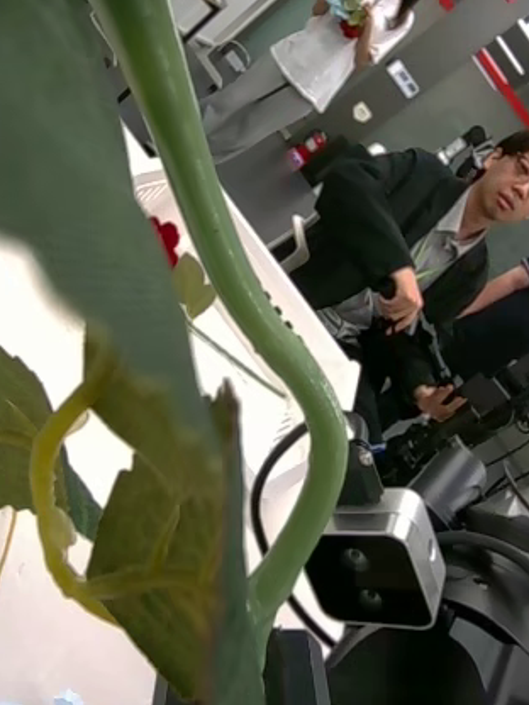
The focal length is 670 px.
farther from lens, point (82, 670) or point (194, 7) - point (194, 7)
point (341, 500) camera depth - 0.228 meters
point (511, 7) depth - 5.151 meters
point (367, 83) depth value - 5.565 meters
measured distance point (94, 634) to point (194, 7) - 4.155 meters
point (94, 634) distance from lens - 0.468 meters
